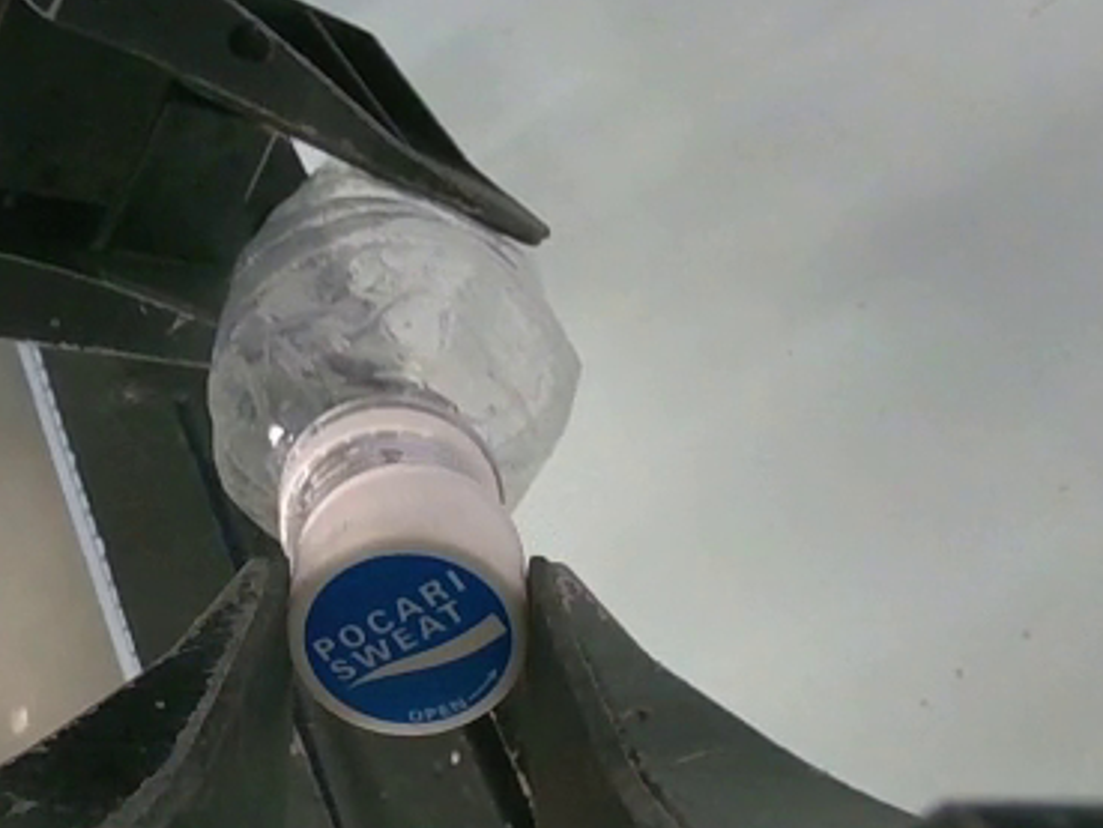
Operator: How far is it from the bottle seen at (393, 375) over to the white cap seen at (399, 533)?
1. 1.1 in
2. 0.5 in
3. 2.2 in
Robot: 3
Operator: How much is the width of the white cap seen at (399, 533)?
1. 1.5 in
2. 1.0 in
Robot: 2
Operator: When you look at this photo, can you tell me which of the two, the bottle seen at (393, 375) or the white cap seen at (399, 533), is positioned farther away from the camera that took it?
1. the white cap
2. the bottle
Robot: 2
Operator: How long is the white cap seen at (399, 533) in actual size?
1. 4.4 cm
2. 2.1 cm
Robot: 1
